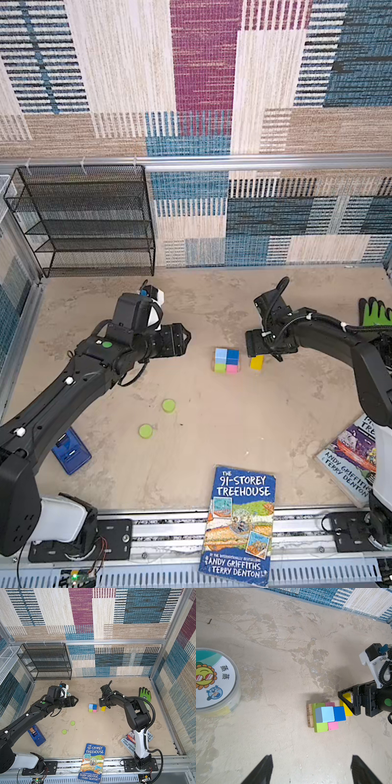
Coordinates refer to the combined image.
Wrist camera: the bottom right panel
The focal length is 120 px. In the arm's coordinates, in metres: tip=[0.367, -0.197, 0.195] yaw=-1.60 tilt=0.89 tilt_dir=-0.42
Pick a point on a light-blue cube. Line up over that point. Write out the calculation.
Light-blue cube: pixel (325, 714)
Spot straight below the gripper: (273, 736)
Error right in the picture ≈ 0.091 m
Error up in the picture ≈ 0.042 m
Picture right, in the arm's axes = (cos(yaw), sin(yaw)) = (cos(-1.60), sin(-1.60)) = (-0.029, -1.000)
Picture up, in the arm's axes = (-sin(yaw), cos(yaw)) = (1.000, -0.029)
Move = error right * picture right + error up * picture up = 0.091 * (-0.029, -1.000) + 0.042 * (1.000, -0.029) = (0.039, -0.092) m
New position = tip + move = (0.367, -0.197) + (0.039, -0.092) = (0.406, -0.289) m
Distance to move = sqrt(0.039^2 + (-0.092)^2) = 0.100 m
Lined up to begin with (within 0.02 m)? 0.100 >= 0.02, so no
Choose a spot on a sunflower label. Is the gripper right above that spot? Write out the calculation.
Sunflower label: pixel (199, 679)
Spot straight below the gripper: (273, 736)
Error right in the picture ≈ -0.113 m
Error up in the picture ≈ 0.074 m
Picture right, in the arm's axes = (cos(yaw), sin(yaw)) = (cos(-1.60), sin(-1.60)) = (-0.029, -1.000)
Picture up, in the arm's axes = (-sin(yaw), cos(yaw)) = (1.000, -0.029)
Move = error right * picture right + error up * picture up = -0.113 * (-0.029, -1.000) + 0.074 * (1.000, -0.029) = (0.077, 0.111) m
New position = tip + move = (0.367, -0.197) + (0.077, 0.111) = (0.444, -0.086) m
Distance to move = sqrt(0.077^2 + 0.111^2) = 0.135 m
Lined up (within 0.02 m)? 0.135 >= 0.02, so no
